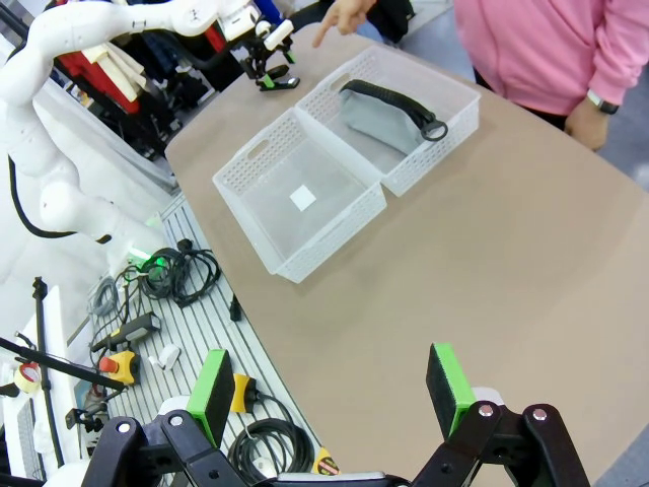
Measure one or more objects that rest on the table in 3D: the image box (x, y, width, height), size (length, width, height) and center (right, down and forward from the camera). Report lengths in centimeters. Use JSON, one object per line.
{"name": "white plastic basket", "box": [213, 109, 173, 174], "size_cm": [30.2, 22.6, 7.4], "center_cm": [-5.4, -9.8, 63.8]}

